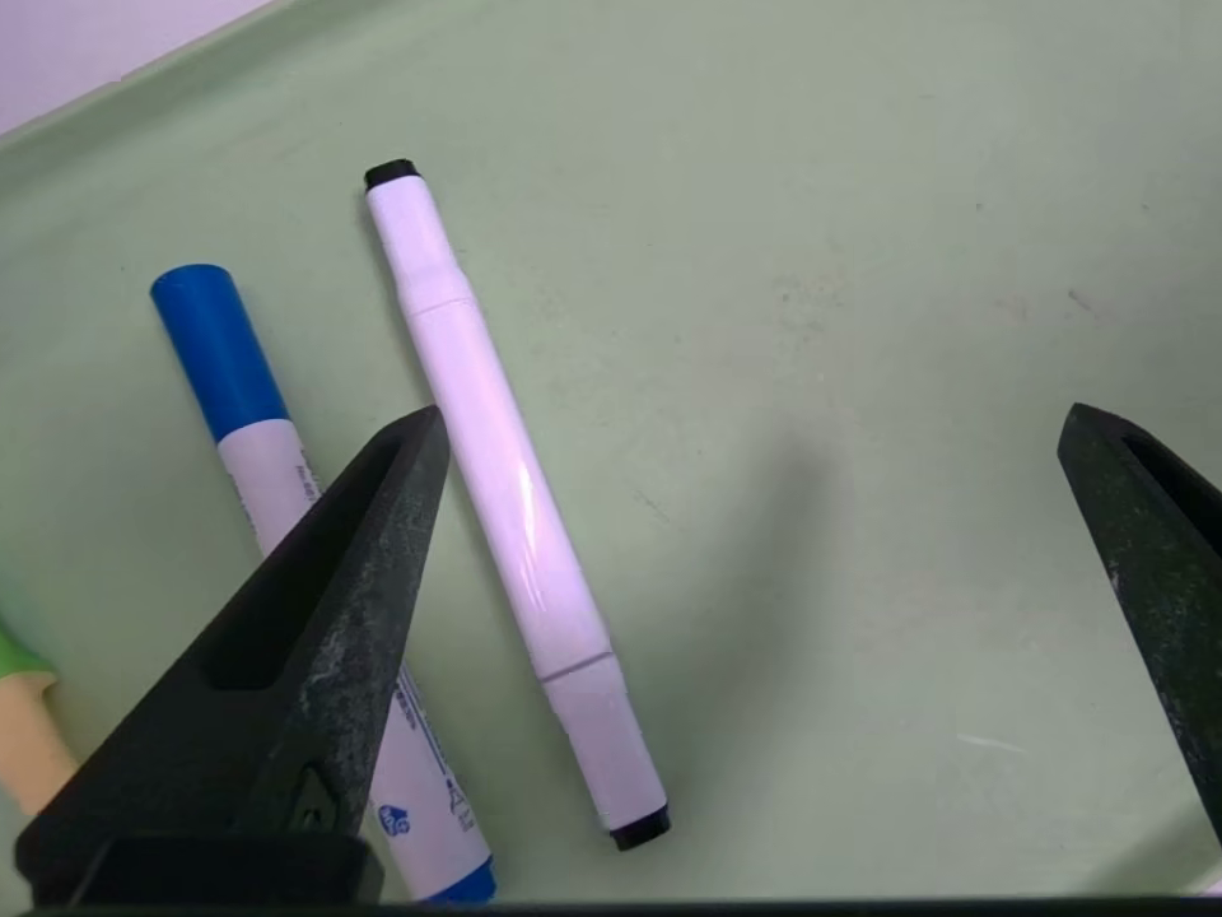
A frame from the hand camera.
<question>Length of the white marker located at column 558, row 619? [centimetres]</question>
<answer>15.7 cm.</answer>
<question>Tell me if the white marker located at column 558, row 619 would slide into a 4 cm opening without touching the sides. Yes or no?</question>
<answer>Yes</answer>
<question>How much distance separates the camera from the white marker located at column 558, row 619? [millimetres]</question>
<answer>It's 167 mm away.</answer>
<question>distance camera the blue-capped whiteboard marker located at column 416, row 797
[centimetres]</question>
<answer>Maybe 16.1 cm.</answer>
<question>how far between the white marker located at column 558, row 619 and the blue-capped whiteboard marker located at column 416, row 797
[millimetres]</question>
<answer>My estimate is 44 mm.</answer>
